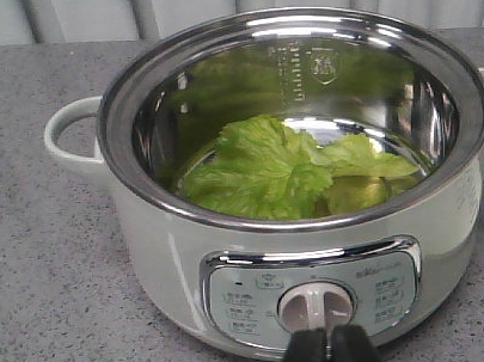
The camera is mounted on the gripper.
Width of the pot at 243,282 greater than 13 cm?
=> Yes.
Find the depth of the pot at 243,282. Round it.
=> Around 30 cm.
